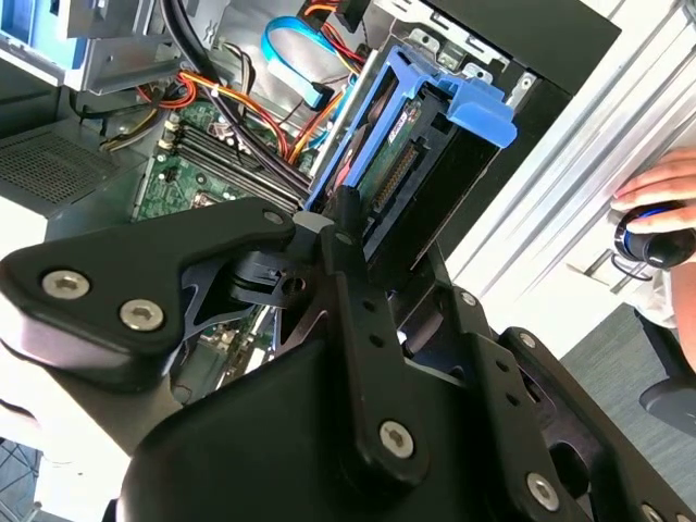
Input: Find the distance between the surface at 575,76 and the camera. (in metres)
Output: 0.217
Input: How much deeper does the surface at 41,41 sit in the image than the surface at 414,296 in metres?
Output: 0.105
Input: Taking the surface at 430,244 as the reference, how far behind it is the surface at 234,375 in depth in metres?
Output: 0.339
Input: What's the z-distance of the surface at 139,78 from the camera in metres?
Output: 0.313
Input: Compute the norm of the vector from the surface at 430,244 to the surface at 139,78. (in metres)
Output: 0.283
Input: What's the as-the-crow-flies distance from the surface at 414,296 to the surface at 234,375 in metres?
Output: 0.387
